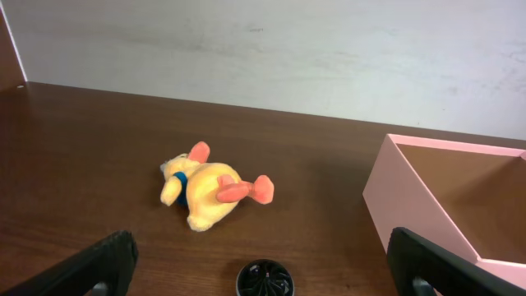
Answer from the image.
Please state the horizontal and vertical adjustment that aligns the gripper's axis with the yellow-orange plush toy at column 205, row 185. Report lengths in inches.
2.4in to the left and 3.7in down
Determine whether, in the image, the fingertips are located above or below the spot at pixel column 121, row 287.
above
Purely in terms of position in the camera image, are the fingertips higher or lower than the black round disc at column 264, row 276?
higher
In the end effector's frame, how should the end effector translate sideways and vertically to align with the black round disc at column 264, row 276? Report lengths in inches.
0.1in to the right and 5.5in down
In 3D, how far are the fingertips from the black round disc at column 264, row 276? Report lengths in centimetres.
approximately 16.9cm
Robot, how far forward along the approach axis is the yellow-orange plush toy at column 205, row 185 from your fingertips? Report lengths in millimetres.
approximately 176mm
